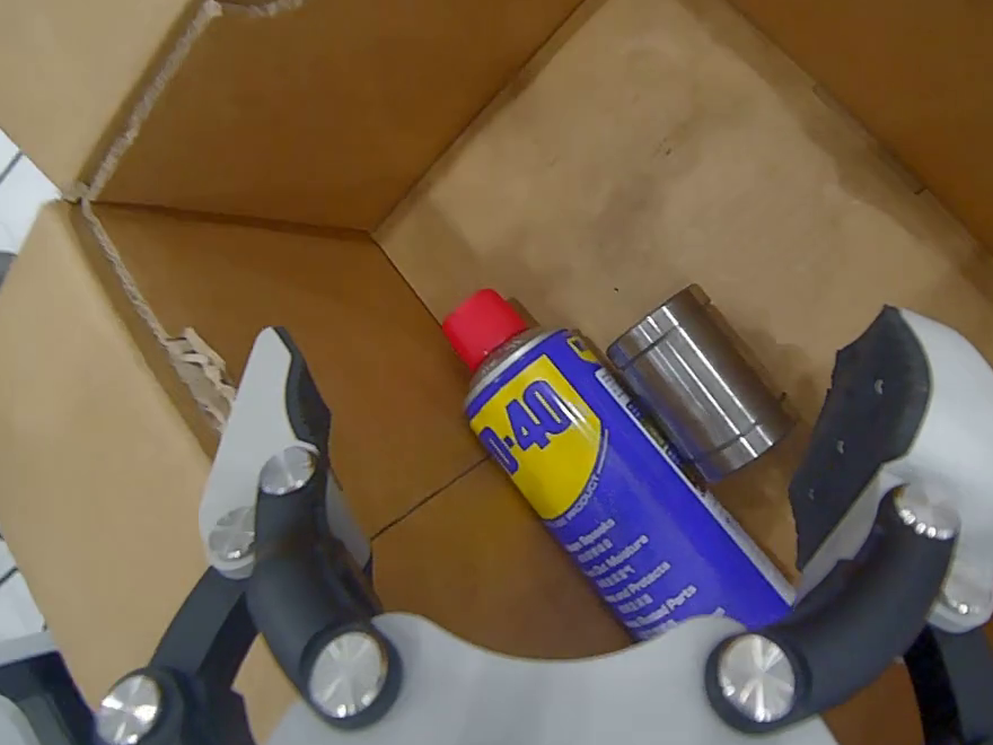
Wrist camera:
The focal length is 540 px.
What distance is there between the spray can @ <648, 537> and the cylinder @ <683, 364>? No need to be exact.
=> 3 inches.
Need to know how long the cylinder @ <683, 364> is before moving on. No need to be exact.
=> 3 inches.
So how far away from us is the box @ <357, 28> in this picture? No need to be exact.
=> 7 inches.
please estimate depth for the cylinder @ <683, 364>
No need to be exact.
=> 8 inches.
Could a parallel gripper set to 0.9 inches close around the cylinder @ <683, 364>? (yes/no)
=> No.
